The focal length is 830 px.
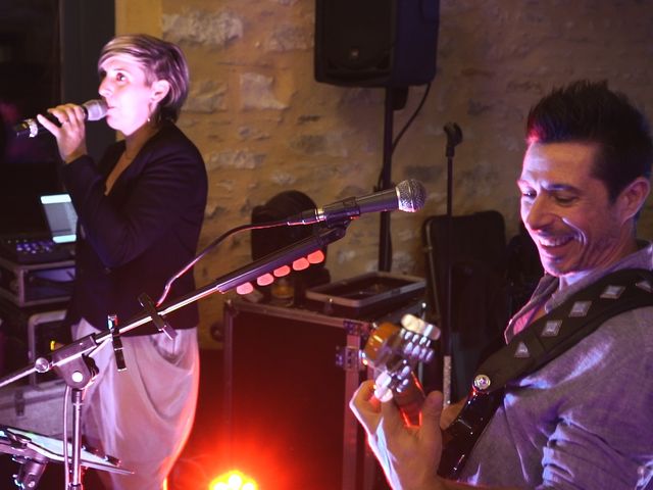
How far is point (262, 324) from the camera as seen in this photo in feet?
9.82

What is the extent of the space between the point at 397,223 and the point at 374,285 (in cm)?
110

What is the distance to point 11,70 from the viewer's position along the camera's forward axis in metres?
3.13

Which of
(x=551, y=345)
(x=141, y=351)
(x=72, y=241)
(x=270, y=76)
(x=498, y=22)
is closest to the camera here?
(x=551, y=345)

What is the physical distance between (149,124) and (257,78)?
132 cm

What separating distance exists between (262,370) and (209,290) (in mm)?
1519

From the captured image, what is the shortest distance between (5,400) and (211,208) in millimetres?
1217

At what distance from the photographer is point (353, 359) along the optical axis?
2809 millimetres

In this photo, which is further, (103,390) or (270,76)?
(270,76)

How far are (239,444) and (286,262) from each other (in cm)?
172

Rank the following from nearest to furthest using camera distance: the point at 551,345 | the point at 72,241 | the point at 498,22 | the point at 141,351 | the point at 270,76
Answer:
the point at 551,345 → the point at 141,351 → the point at 72,241 → the point at 270,76 → the point at 498,22

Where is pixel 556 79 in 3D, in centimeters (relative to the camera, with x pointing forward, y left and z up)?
(475, -132, 95)

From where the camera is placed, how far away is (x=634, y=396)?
1.24m

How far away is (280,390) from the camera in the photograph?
2969 millimetres

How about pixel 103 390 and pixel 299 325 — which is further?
pixel 299 325

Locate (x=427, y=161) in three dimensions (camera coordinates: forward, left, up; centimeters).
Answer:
(430, -52, 43)

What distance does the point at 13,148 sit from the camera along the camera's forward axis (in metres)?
3.18

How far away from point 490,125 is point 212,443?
236cm

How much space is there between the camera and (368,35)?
11.4 feet

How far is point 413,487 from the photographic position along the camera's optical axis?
1396 millimetres

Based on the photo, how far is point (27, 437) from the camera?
59.5 inches

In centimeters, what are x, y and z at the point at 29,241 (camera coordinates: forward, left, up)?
(280, 101, 1)

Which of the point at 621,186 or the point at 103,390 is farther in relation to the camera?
the point at 103,390
